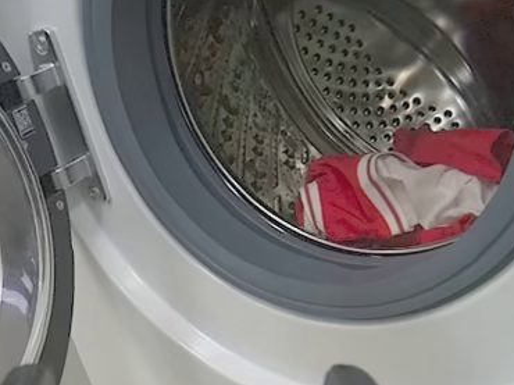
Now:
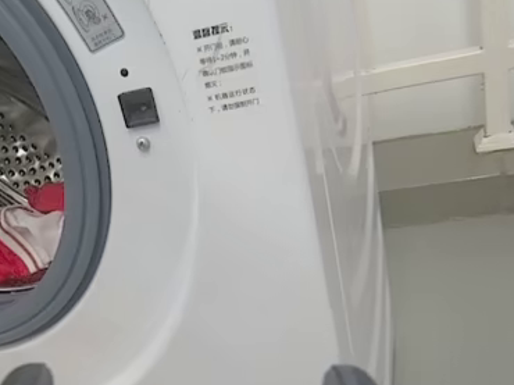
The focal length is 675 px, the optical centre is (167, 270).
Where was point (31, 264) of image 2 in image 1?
[395, 226]
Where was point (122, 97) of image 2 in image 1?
out of view
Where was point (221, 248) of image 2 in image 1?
out of view
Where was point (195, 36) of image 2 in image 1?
out of view
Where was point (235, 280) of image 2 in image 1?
out of view
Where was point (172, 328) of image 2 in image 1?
out of view
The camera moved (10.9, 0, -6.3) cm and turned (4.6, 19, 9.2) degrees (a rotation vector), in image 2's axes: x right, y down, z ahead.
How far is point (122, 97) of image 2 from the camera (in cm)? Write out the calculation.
Match in image 1: out of view, so can't triangulate
Depth ≈ 38.5 cm
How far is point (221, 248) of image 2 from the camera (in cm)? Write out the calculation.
Match in image 1: out of view, so can't triangulate
Depth ≈ 39.9 cm
